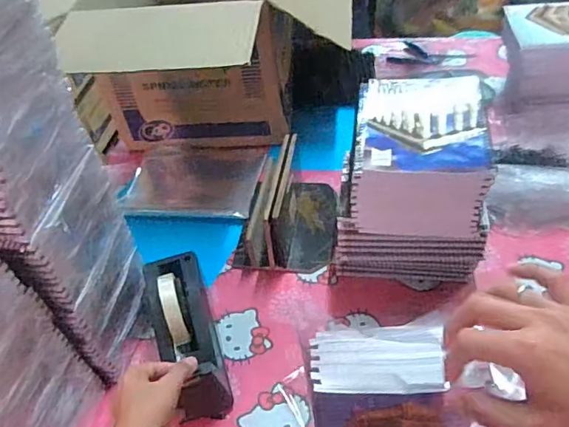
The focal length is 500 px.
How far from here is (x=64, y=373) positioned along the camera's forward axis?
574mm

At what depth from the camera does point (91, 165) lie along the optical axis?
0.58m

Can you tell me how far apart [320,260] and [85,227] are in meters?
0.36

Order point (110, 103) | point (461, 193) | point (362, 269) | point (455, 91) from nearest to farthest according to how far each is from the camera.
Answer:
point (461, 193) < point (455, 91) < point (362, 269) < point (110, 103)

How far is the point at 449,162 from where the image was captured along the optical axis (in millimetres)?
581

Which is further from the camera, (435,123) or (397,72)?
(397,72)

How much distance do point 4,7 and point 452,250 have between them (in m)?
0.58

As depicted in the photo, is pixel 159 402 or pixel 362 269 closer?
pixel 159 402

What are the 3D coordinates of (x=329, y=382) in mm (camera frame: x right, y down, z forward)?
(40, 148, 439)

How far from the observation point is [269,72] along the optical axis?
0.91 meters

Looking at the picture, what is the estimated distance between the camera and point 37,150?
49.3 cm

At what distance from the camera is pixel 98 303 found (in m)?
0.62

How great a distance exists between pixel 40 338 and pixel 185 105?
565 mm

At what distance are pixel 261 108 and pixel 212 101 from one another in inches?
3.82

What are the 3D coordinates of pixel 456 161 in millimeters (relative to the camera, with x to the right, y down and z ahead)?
(199, -60, 581)

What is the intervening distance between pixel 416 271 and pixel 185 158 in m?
0.56

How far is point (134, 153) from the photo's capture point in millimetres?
1088

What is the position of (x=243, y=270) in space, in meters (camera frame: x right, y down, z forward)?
(-0.065, 0.090, 0.800)

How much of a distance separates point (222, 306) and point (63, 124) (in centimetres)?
35.5

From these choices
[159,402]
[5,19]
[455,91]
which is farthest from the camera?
[455,91]

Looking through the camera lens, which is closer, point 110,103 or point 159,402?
point 159,402

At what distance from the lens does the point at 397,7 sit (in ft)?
8.22

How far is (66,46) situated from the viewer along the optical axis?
2.984ft
